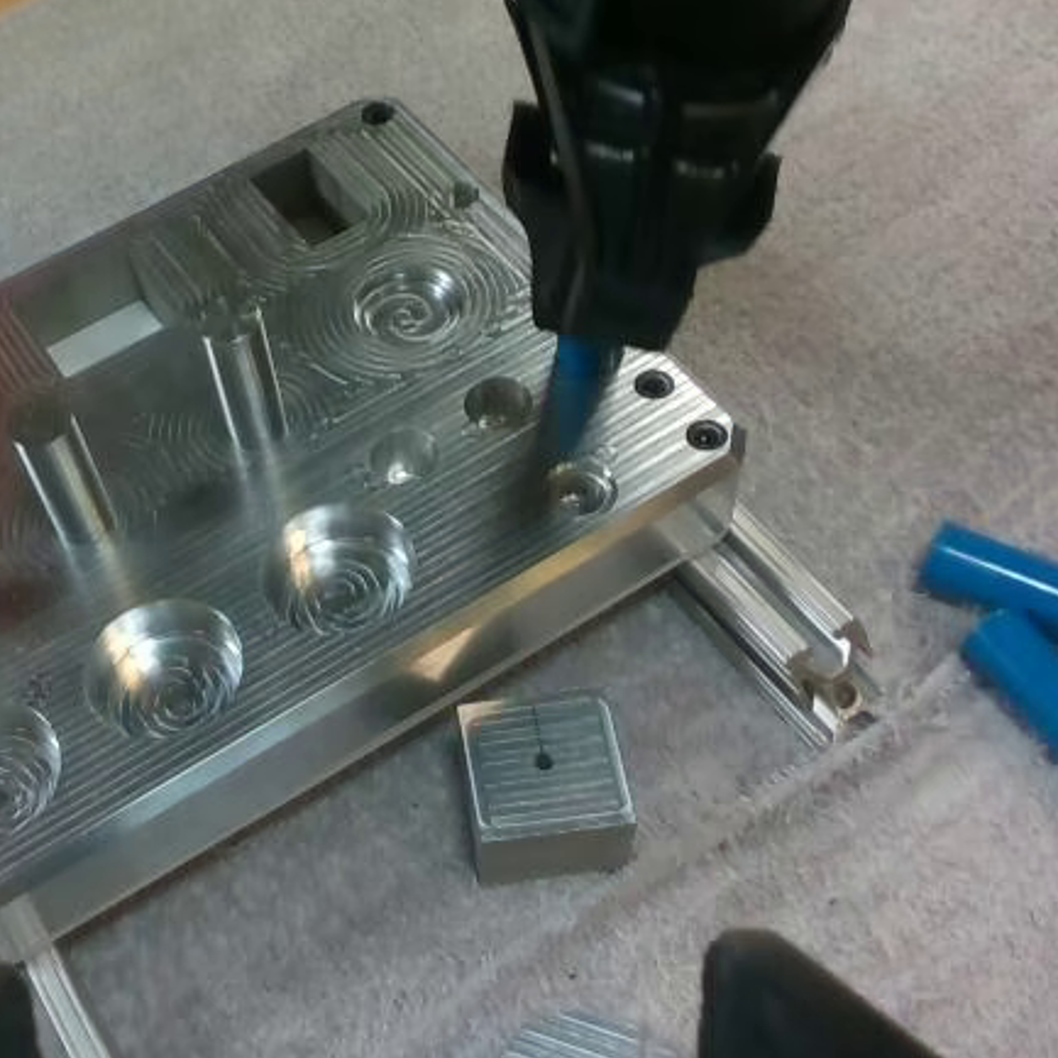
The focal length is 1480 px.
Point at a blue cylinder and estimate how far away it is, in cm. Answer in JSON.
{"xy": [966, 568], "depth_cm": 40.9}
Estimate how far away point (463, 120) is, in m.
0.555
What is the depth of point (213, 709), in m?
0.368
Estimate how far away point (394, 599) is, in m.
0.379
